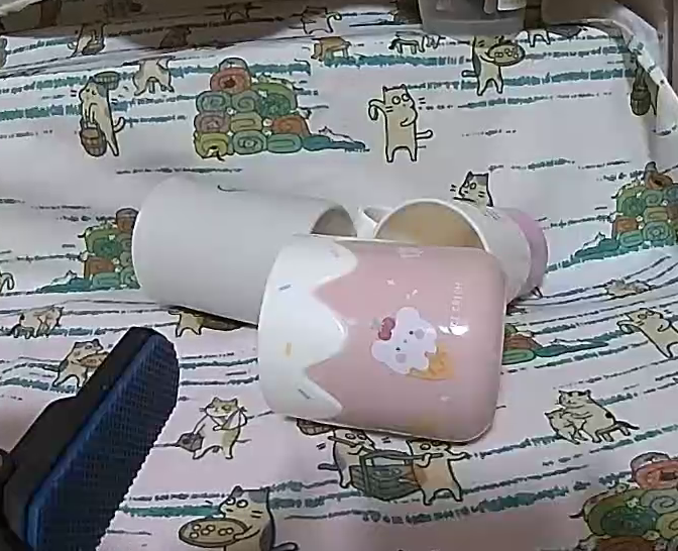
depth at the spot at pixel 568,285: 40.7 cm.
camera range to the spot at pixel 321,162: 40.4 cm.
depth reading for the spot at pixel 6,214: 39.7 cm.
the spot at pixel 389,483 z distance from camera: 24.9 cm.
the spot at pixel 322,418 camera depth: 25.5 cm.
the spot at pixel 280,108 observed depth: 38.7 cm.
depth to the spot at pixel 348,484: 24.5 cm.
